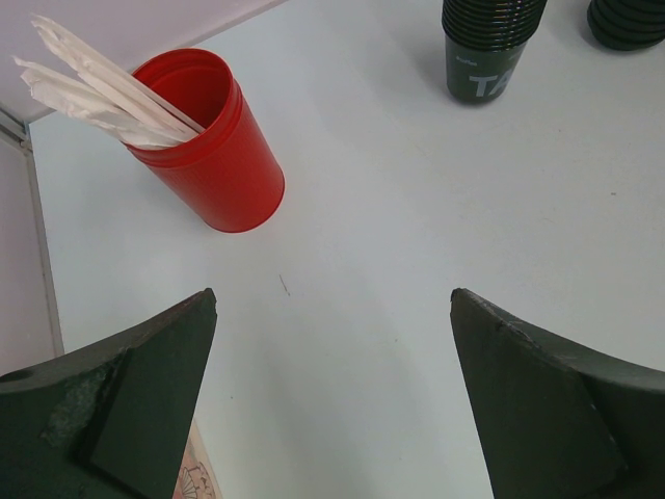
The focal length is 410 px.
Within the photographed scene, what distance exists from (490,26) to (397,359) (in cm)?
30.3

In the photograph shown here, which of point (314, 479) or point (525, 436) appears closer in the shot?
point (525, 436)

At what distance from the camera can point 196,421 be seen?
1.243ft

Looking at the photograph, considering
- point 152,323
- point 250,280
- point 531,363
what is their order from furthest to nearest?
point 250,280 → point 152,323 → point 531,363

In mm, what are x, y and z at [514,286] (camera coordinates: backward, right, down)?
(-378, 167, 31)

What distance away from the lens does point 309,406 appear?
368 mm

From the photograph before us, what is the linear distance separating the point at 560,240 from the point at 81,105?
0.42 metres

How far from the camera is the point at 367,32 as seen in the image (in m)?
0.52

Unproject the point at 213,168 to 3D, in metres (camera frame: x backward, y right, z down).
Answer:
(-0.337, -0.102, -0.070)

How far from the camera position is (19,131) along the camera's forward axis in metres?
0.56

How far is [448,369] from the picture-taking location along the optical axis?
36.1 centimetres

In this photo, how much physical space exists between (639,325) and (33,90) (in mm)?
504

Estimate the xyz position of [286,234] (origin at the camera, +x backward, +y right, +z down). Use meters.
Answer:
(-0.436, -0.054, -0.020)

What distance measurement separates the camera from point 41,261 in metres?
0.47

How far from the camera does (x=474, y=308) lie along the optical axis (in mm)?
125

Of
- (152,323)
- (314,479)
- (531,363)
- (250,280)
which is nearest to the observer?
(531,363)

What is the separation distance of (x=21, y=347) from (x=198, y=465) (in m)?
0.23

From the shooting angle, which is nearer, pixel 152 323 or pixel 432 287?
pixel 152 323

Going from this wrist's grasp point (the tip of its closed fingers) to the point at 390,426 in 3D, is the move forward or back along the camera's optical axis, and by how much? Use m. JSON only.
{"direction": "forward", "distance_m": 0.202}

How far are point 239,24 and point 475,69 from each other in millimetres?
351

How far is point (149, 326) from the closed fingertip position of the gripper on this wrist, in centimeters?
6.4

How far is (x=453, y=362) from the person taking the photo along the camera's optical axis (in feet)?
1.19

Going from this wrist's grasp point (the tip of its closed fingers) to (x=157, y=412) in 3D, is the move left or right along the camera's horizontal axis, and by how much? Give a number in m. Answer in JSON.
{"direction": "left", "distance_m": 0.043}

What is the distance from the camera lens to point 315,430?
36.0 cm

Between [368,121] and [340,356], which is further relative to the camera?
[368,121]

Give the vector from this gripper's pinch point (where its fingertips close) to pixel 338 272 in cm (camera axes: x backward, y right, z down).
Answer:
(-26.1, 0.4, 0.3)

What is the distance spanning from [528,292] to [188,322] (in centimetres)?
33.6
